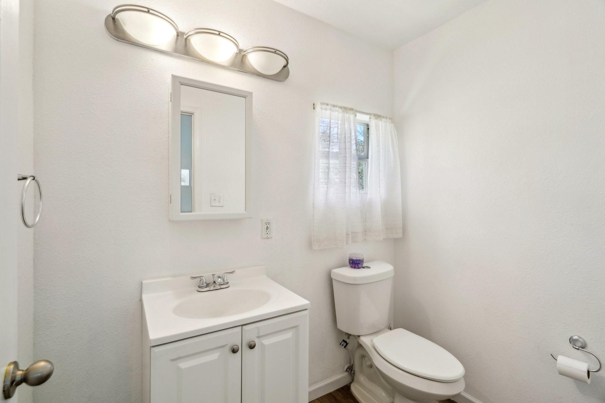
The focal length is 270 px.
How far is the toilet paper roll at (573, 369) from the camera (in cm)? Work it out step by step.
Opposite edges: (556, 363), (589, 373)
Actual span: about 15.9 cm
Span in pixels = sqrt((589 - 556)^2 + (373 - 363)^2) = 34 px
Depth = focal length * actual span / span in pixels = 270 * 15.9 / 34 = 126.3 cm
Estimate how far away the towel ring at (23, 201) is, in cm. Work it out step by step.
Opposite edges: (28, 175), (33, 227)
Actual span: about 16.1 cm
Span in pixels = sqrt((33 - 28)^2 + (227 - 175)^2) = 52 px
Depth = focal length * actual span / span in pixels = 270 * 16.1 / 52 = 83.6 cm
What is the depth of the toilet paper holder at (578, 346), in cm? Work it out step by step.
Opposite edges: (551, 353), (600, 370)
Actual span: about 23.9 cm
Span in pixels = sqrt((600 - 551)^2 + (370 - 353)^2) = 52 px
Depth = focal length * actual span / span in pixels = 270 * 23.9 / 52 = 124.1 cm
